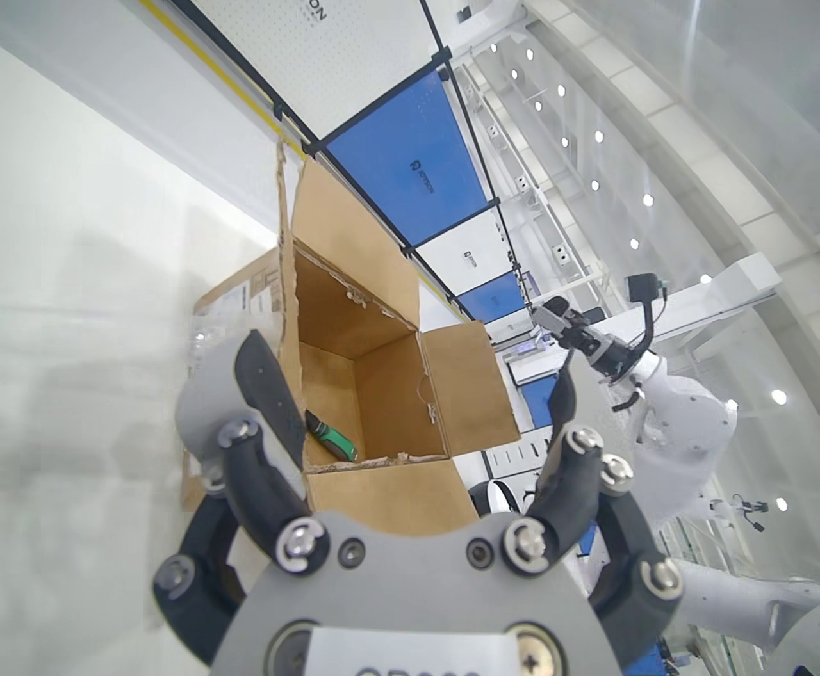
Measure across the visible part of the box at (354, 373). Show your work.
Actual size ≈ 40.8 cm
Opposite edges: (248, 266), (459, 478)
Size in pixels = sqrt((459 - 248)^2 + (478 - 266)^2) = 299 px
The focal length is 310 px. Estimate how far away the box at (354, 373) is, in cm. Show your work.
Depth = focal length * actual size / size in pixels = 310 * 40.8 / 299 = 42.3 cm
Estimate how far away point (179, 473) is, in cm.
28.8
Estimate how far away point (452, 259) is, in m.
3.595
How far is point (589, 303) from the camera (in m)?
6.079
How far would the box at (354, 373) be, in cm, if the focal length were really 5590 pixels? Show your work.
Depth = focal length * actual size / size in pixels = 5590 * 40.8 / 299 = 762.8 cm
